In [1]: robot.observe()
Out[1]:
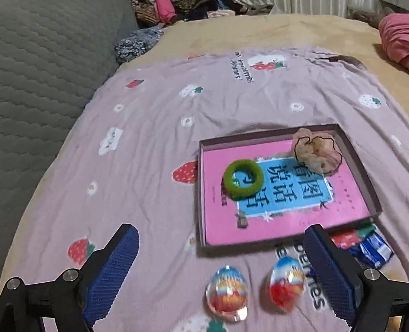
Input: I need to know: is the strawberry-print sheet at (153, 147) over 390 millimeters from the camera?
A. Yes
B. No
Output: A.
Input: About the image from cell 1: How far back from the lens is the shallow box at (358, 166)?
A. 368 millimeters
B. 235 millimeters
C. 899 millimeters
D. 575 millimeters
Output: A.
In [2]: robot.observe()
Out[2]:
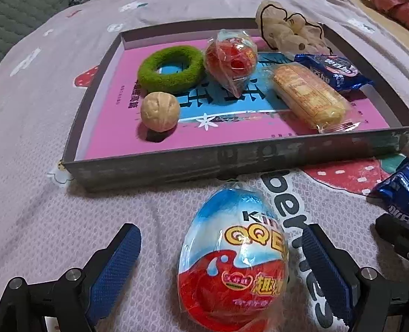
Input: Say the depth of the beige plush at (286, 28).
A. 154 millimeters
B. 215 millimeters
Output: B.
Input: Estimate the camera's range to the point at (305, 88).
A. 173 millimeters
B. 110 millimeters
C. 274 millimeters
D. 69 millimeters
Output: A.
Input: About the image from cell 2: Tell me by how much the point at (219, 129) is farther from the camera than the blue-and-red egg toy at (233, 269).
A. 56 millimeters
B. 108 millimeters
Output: B.
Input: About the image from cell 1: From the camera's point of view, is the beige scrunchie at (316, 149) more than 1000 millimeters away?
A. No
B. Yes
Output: A.
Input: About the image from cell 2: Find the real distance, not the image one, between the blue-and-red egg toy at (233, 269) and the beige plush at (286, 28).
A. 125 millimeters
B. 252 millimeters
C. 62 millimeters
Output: B.
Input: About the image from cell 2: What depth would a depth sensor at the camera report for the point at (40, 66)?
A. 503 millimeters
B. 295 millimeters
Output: B.
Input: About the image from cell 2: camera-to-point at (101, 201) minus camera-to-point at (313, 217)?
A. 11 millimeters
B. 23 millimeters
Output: B.
